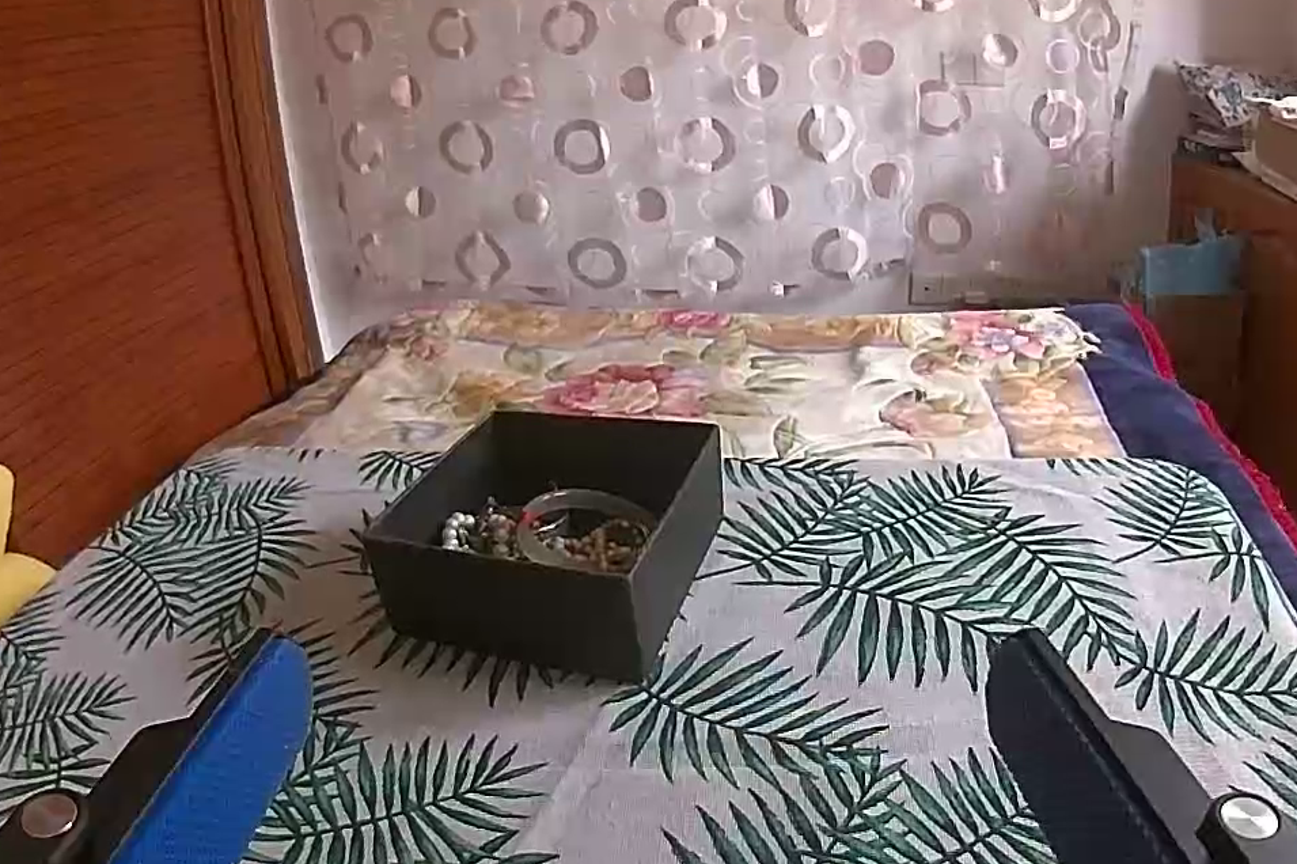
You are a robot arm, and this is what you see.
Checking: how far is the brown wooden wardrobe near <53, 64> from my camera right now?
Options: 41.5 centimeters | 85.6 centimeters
85.6 centimeters
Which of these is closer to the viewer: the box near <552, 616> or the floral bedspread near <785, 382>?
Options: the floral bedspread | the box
the box
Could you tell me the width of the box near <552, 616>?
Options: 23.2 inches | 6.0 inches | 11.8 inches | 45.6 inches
6.0 inches
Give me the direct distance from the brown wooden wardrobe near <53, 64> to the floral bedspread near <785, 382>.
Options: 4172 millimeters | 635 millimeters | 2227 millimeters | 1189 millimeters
1189 millimeters
